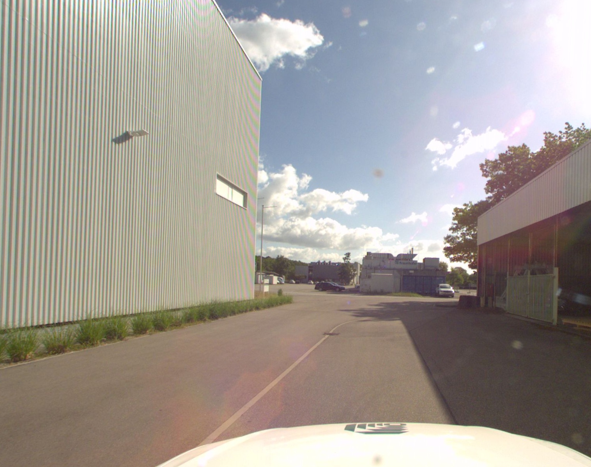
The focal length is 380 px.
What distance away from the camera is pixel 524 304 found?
14.6 m

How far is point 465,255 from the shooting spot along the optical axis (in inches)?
1181

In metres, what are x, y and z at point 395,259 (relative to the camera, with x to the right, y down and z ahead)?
(17.45, 4.26, 62.65)

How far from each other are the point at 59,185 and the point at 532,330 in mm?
14100

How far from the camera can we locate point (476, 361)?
21.7 ft

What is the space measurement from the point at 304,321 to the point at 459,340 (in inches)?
269

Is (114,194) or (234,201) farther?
(234,201)

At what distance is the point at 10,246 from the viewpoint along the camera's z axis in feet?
33.0

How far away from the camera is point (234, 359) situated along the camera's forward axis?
774cm

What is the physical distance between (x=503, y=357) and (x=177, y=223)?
1361 centimetres

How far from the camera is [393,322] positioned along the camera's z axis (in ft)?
45.3

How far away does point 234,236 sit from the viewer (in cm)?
2246

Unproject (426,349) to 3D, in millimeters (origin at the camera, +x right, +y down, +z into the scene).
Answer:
(3063, 2633, 8154)

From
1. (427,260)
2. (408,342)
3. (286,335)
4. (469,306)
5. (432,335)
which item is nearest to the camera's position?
(408,342)

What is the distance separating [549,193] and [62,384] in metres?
14.2

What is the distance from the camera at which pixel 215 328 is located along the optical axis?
39.9 feet

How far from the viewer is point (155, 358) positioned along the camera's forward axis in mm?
7818

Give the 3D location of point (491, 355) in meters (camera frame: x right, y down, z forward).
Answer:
(4.13, 2.51, 7.12)

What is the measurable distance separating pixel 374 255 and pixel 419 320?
4389 centimetres

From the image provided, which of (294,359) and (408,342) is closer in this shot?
(294,359)

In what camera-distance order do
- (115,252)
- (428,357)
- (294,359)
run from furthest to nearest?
1. (115,252)
2. (294,359)
3. (428,357)

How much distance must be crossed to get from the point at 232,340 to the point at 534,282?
39.1 feet

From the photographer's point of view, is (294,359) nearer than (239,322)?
Yes
